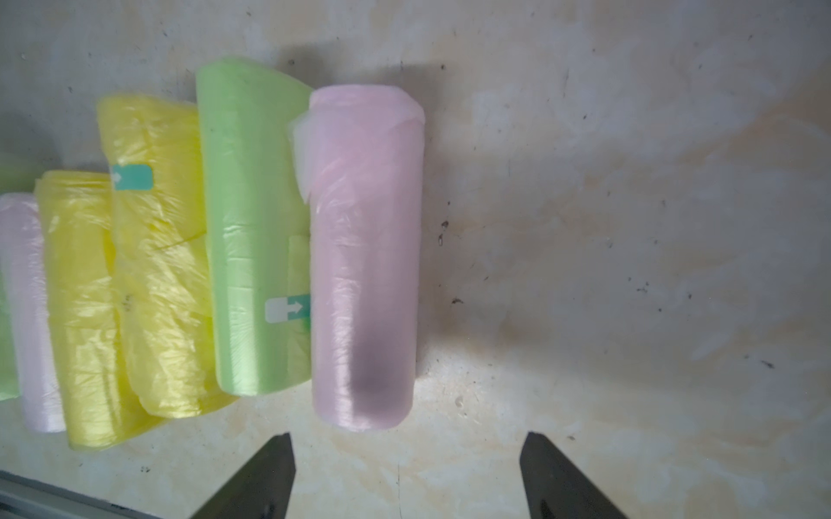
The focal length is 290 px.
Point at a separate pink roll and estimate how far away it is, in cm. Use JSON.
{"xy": [359, 134], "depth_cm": 10.9}
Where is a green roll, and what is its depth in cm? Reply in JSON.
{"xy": [252, 100], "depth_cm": 11.0}
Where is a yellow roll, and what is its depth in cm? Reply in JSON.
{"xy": [105, 415], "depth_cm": 14.8}
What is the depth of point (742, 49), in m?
0.11
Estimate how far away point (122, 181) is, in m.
0.12
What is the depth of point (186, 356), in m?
0.13
